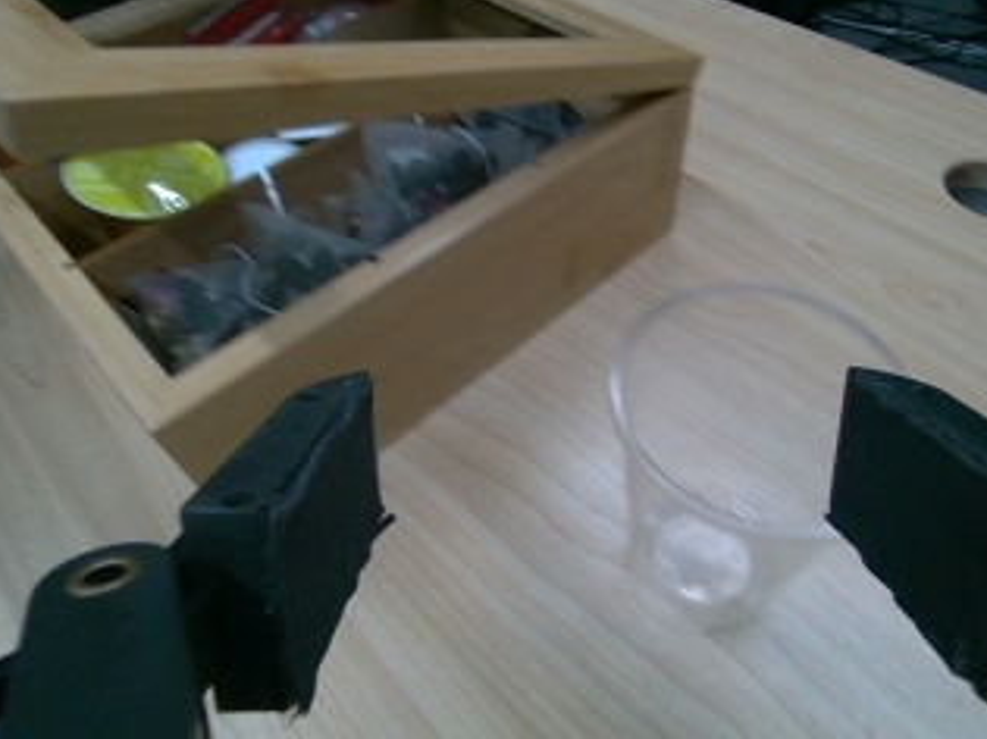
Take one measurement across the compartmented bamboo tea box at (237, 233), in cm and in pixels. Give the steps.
Real size ≈ 25.3 cm
Endpoints: (1, 233), (662, 233)
Apparent size = 662 − 1 = 661 px
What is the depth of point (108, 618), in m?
0.056
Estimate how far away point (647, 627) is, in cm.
21.3
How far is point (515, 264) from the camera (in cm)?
25.0
